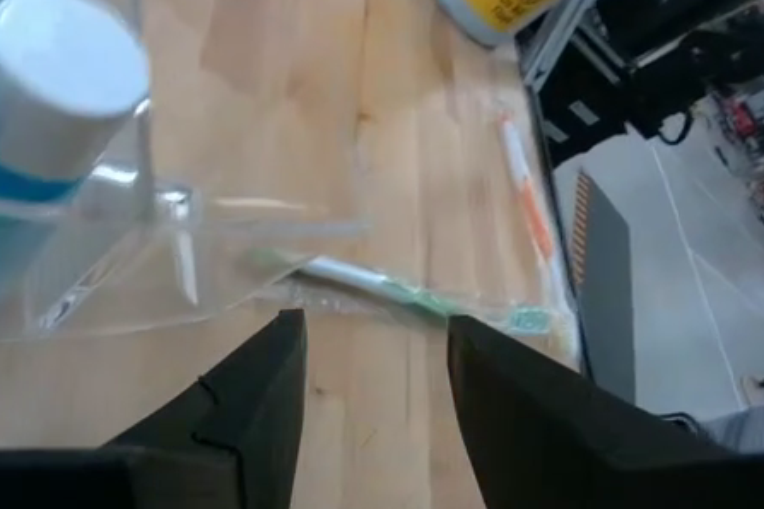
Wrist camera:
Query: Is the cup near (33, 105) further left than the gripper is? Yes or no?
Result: Yes
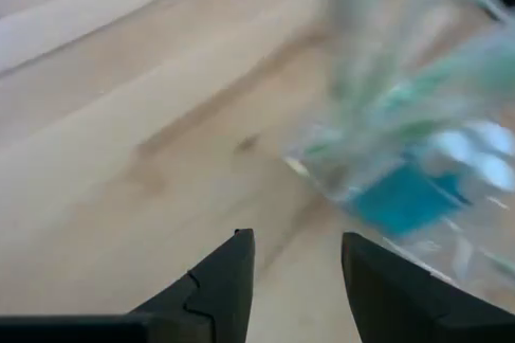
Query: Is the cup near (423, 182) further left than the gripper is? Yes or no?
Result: No
